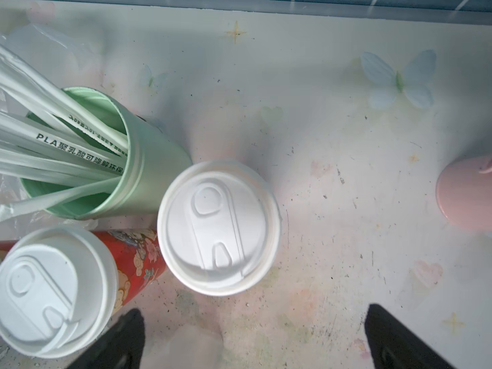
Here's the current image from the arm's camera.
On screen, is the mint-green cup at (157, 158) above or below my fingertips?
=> above
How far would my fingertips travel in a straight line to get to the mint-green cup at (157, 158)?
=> approx 18.1 cm
